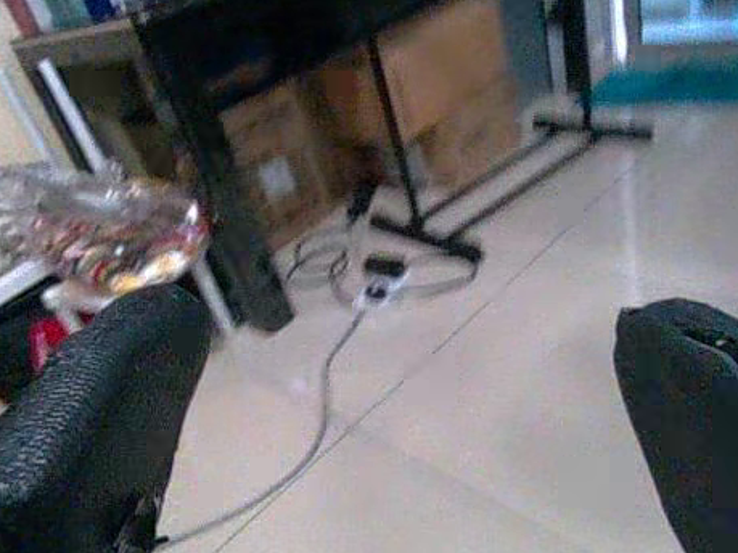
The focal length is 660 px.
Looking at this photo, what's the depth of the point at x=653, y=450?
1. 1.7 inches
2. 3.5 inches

2

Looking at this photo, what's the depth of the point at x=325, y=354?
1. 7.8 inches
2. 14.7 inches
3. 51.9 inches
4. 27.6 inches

3

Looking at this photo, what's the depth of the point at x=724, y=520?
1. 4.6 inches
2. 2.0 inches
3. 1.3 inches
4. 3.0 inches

4

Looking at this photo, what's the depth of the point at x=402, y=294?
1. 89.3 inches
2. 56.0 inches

2

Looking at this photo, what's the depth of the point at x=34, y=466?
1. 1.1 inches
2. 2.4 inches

2

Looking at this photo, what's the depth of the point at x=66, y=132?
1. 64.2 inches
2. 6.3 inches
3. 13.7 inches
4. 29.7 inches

1

